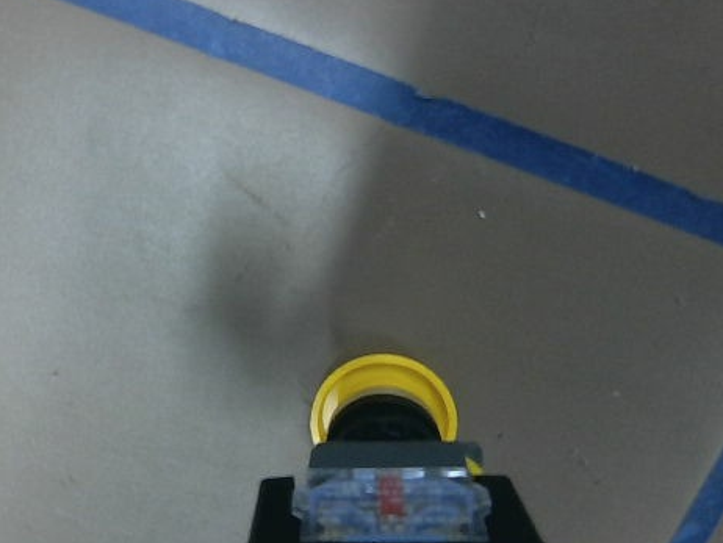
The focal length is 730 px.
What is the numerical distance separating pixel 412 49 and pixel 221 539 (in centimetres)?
14.6

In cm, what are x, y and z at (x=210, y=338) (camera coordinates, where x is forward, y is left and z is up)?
(19.3, 4.0, -1.8)

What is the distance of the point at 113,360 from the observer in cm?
19.4

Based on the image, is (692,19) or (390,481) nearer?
(390,481)

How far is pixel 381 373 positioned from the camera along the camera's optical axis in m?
0.20

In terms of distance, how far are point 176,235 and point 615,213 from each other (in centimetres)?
11.3

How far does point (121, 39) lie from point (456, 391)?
0.411ft

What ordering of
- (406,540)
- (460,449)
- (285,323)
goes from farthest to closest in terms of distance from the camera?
(285,323) > (460,449) > (406,540)

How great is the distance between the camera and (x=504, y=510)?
140 millimetres

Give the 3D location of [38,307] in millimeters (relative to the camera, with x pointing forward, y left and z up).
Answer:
(188, 86, -10)

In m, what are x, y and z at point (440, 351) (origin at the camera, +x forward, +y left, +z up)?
(0.197, -0.021, -0.021)

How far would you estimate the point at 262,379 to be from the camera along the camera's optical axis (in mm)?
197

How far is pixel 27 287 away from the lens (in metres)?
0.19

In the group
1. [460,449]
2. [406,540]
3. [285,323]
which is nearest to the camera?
[406,540]

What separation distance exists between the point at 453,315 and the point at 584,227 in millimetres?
40

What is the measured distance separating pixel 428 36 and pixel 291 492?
10.9cm

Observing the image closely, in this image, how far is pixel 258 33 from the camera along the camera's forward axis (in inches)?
6.75

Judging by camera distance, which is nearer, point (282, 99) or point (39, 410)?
point (282, 99)

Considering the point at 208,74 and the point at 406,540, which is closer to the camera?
the point at 406,540

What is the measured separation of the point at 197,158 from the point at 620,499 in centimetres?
15.2

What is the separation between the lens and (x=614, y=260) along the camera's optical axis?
19.2cm

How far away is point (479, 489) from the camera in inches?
5.77

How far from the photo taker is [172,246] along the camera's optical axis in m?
0.18
